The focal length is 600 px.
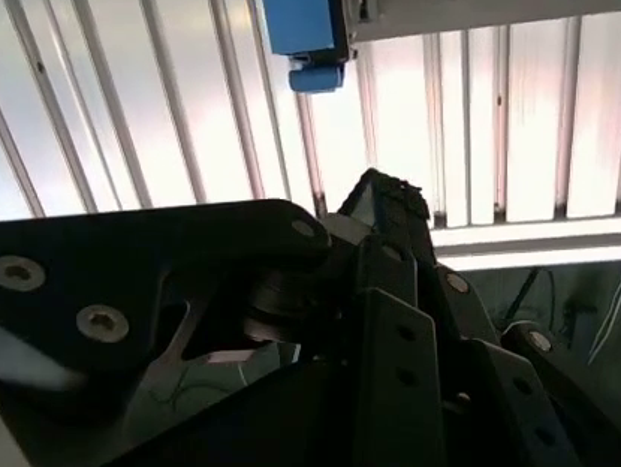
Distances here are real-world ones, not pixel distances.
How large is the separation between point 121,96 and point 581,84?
0.921ft

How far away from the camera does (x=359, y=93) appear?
0.362 metres

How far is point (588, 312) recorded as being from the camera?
1367mm

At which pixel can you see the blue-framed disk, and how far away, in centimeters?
(300, 9), 18.7 centimeters

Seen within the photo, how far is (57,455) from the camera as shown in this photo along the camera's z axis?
0.068m

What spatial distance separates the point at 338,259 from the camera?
0.397ft

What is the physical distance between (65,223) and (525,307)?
1467 mm

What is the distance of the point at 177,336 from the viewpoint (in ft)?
0.320

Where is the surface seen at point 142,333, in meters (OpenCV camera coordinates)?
(-0.021, 0.013, 0.076)

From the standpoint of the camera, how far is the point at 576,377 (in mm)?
106

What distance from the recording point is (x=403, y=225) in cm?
14.5

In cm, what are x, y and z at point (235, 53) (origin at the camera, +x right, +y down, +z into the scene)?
(-4.4, -10.8, 36.0)

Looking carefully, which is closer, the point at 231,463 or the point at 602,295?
the point at 231,463

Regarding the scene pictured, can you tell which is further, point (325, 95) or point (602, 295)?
point (602, 295)

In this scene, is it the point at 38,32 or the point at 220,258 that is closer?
the point at 220,258

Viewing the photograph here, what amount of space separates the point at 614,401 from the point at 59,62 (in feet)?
1.200

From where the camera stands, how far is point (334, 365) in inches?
3.55

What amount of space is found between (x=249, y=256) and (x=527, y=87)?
11.76 inches

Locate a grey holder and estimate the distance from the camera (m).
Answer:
(531, 11), 0.318 m

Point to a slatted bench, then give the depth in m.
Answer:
(99, 68), 0.374 m
